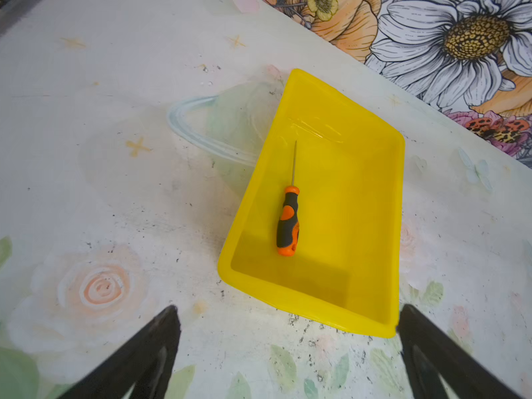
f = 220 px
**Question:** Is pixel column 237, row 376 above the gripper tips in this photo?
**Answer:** No

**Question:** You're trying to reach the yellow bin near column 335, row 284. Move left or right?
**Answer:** Right

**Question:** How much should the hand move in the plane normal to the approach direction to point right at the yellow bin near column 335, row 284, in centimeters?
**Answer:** Right by 5.7 cm, down by 13.3 cm

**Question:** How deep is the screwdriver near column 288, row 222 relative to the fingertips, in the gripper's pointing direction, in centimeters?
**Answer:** Approx. 15.6 cm

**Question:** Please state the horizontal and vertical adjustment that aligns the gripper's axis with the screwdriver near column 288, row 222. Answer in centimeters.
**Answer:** Left by 0.1 cm, down by 5.7 cm

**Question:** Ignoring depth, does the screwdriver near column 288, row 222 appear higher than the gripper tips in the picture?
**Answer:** Yes

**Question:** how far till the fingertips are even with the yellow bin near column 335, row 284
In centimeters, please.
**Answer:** Approx. 14.0 cm

